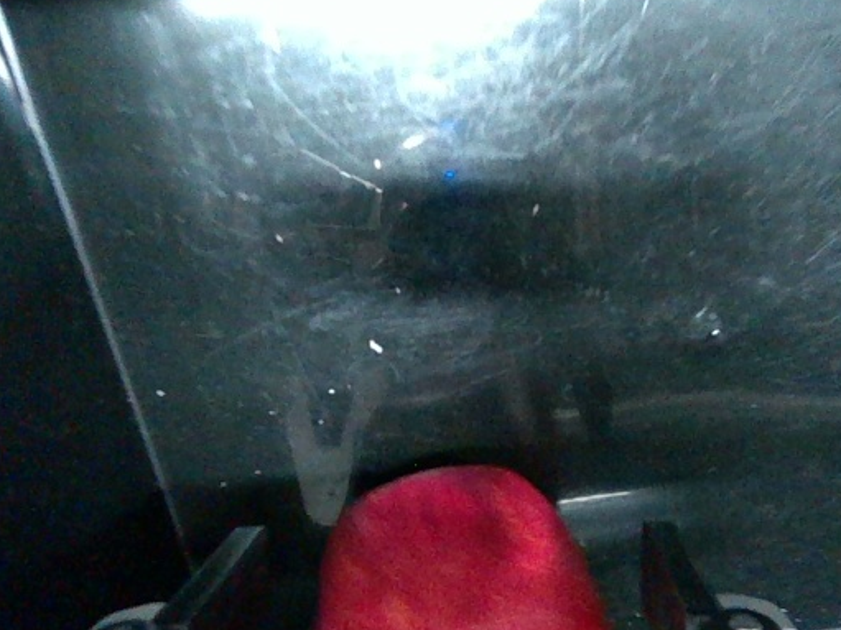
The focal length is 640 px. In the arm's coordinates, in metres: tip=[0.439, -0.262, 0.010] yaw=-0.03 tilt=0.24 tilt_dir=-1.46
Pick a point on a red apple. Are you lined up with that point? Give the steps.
Red apple: at (458, 579)
Going straight down, the gripper lands at: (460, 498)
Gap right in the picture ≈ 0.002 m
Gap up in the picture ≈ 0.014 m (measured parallel to the ground, though from here the point appears below the landing spot)
Picture right, in the arm's axes = (cos(yaw), sin(yaw)) = (cos(-0.03), sin(-0.03)) = (1.000, -0.030)
Picture up, in the arm's axes = (-sin(yaw), cos(yaw)) = (0.030, 1.000)
Move = gap right × picture right + gap up × picture up = 0.002 × (1.000, -0.030) + 0.014 × (0.030, 1.000) = (0.002, 0.014) m
New position = tip + move = (0.439, -0.262) + (0.002, 0.014) = (0.441, -0.248) m
Length of the move = √(0.002² + 0.014²) = 0.014 m
Lined up (within 0.02 m)? 0.014 < 0.02, so yes
